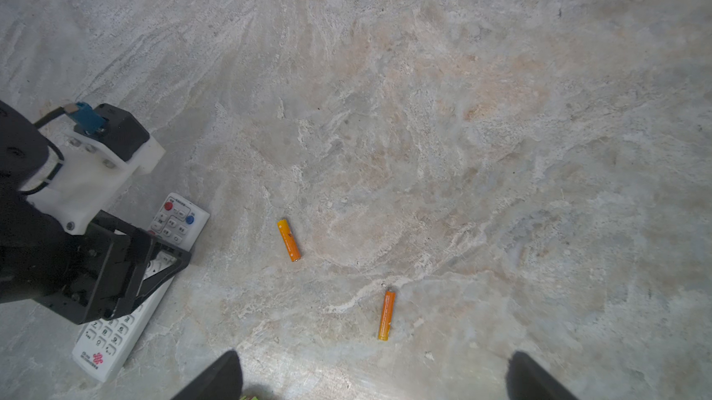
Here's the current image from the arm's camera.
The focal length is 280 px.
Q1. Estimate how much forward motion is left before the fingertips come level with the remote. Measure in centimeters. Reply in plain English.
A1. Only counting the approach direction, the remote is forward of the fingertip plane by 14.2 cm.

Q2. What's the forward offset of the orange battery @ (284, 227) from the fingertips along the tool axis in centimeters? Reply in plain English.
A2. The remaining forward travel before the fingers are even with the orange battery @ (284, 227) is 19.3 cm.

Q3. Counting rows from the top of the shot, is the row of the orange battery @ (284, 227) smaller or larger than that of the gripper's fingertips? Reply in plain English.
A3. The row number is smaller for the orange battery @ (284, 227).

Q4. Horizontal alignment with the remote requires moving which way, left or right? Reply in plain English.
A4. Horizontally, the remote is offset from the gripper to the left.

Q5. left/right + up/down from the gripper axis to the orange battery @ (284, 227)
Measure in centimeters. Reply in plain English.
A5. In the end effector's frame, pointing the fingers straight at the orange battery @ (284, 227) calls for a shift of 9.2 cm left and 6.2 cm down.

